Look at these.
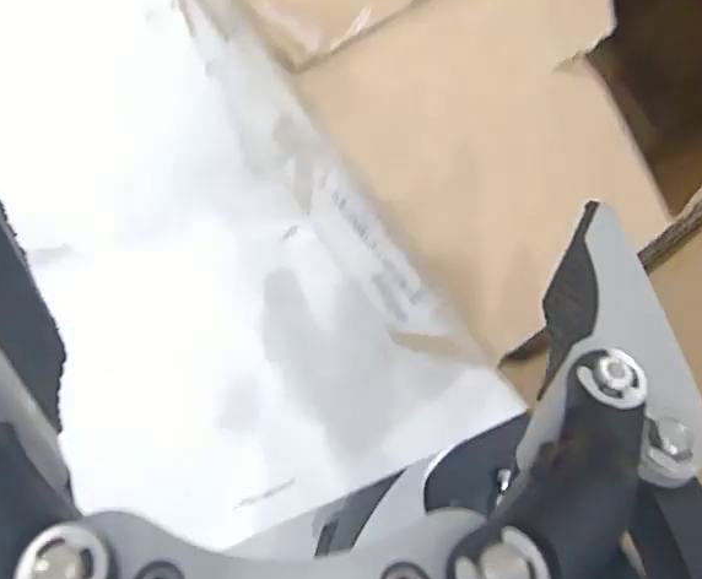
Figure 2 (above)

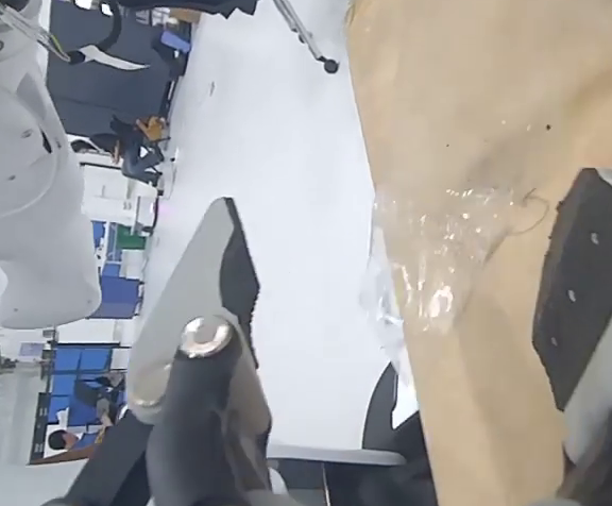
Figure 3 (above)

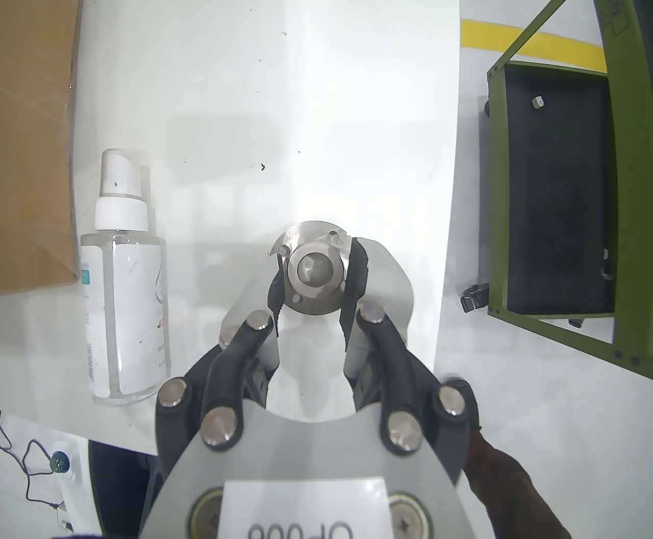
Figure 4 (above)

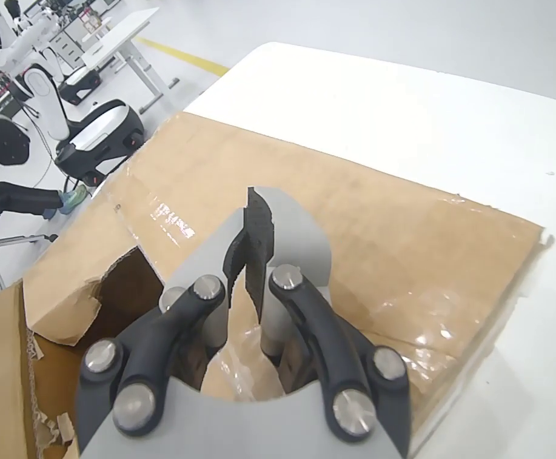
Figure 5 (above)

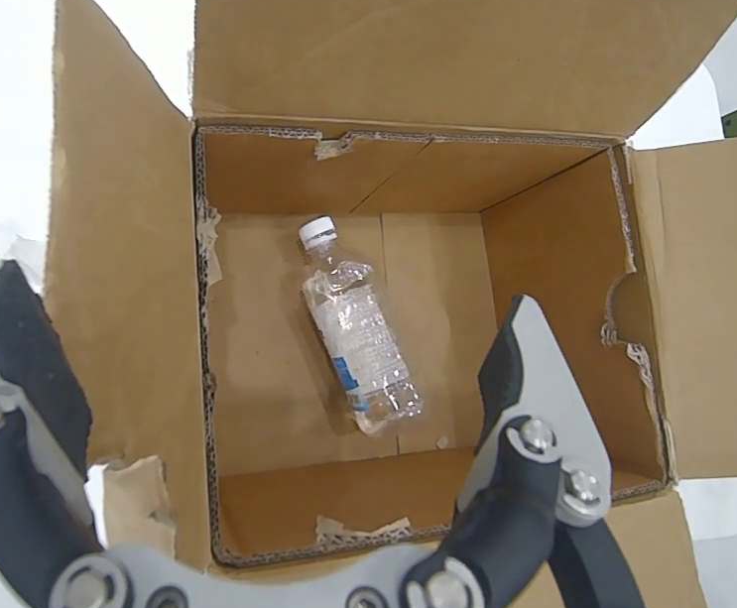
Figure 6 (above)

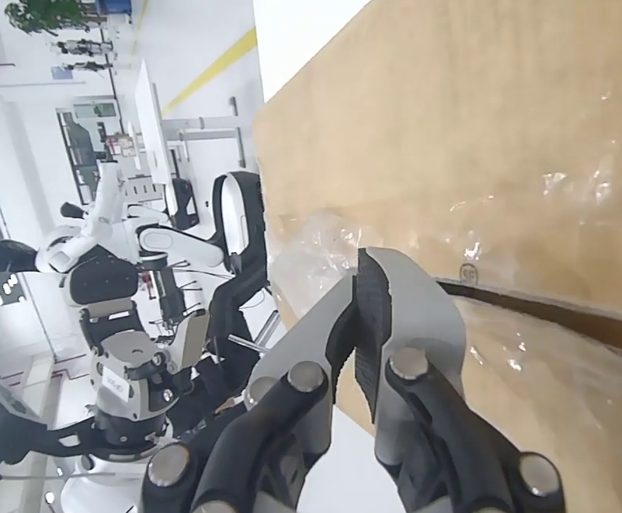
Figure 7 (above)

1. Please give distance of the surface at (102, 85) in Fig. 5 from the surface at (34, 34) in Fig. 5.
~264.9 centimeters
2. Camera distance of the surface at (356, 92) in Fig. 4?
~18.3 centimeters
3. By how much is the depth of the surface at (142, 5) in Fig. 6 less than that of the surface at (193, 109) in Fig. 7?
336.7 centimeters
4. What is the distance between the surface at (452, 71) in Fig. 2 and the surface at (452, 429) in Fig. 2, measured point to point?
~22.5 centimeters
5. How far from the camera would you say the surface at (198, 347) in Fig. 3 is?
~8.2 centimeters
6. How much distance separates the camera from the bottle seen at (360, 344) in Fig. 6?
~39.2 centimeters
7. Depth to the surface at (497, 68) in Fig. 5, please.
~109.0 centimeters
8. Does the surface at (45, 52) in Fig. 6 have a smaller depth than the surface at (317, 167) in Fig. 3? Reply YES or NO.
YES
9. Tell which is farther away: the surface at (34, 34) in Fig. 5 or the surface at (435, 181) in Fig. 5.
The surface at (34, 34) in Fig. 5
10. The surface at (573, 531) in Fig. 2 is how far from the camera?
~8.1 centimeters
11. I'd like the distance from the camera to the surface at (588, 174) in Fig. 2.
~21.2 centimeters
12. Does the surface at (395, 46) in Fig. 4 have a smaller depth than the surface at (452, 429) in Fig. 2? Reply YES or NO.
YES
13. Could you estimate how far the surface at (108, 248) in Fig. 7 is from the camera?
~196.2 centimeters
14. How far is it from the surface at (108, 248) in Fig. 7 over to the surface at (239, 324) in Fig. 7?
~74.9 centimeters
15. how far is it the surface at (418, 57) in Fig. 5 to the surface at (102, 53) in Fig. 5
~177.9 centimeters
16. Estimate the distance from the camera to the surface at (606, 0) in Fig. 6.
~26.2 centimeters
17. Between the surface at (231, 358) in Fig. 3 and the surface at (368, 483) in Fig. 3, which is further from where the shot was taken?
The surface at (368, 483) in Fig. 3
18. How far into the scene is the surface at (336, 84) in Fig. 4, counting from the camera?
~18.5 centimeters
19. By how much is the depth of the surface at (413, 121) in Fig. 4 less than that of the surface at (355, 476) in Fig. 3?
63.2 centimeters
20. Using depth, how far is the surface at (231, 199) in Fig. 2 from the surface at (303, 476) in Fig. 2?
~16.4 centimeters
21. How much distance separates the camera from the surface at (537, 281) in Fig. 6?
~44.5 centimeters
